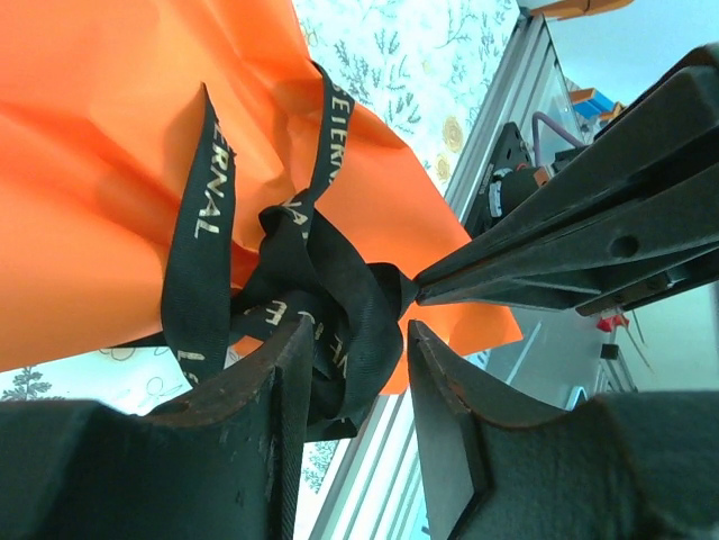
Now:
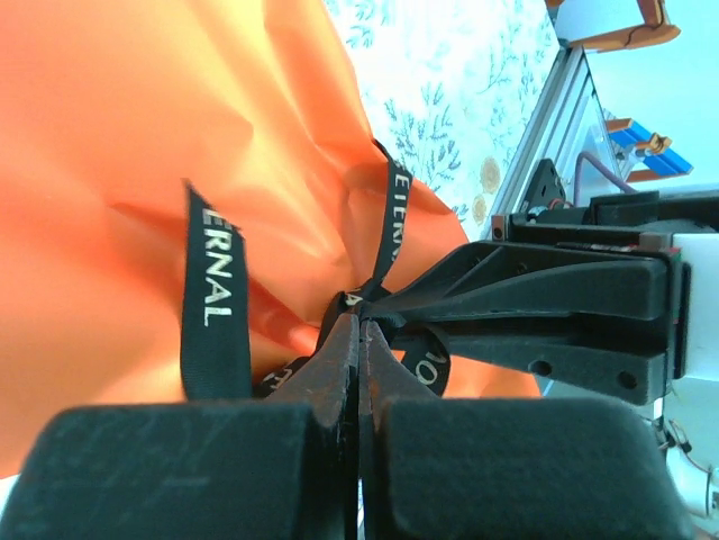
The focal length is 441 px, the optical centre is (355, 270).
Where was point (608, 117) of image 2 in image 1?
[571, 88]
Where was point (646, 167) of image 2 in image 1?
hidden
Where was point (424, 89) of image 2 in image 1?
[378, 36]
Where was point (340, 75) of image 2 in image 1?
out of view
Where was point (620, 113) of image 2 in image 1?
[582, 83]
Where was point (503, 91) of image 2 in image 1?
[463, 49]
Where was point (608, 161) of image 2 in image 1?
[573, 132]
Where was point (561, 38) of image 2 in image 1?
[521, 6]
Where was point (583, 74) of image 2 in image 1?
[545, 43]
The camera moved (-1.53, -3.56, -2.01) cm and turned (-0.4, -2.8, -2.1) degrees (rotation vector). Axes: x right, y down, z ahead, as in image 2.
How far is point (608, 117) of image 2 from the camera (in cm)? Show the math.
Match in image 1: (571, 88)
Lens distortion: small
Corrected for the turn = (571, 88) rotated by (0.4, 2.8, 2.1) degrees = (606, 88)
Disparity in y = 88 - 117 = -29 px
Pixels from centre = 88 - 270 = -182 px
Depth = (focal length * move down - pixels from centre * move ahead) / disparity = (441 * (-3.56) - (-182) * (-2.01)) / (-29) = (-1569.96 - 365.82) / (-29) = -1935.78 / (-29) = 66.8 cm
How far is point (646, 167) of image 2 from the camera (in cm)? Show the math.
Match in image 1: hidden, so can't triangulate
Estimated depth: about 70.4 cm
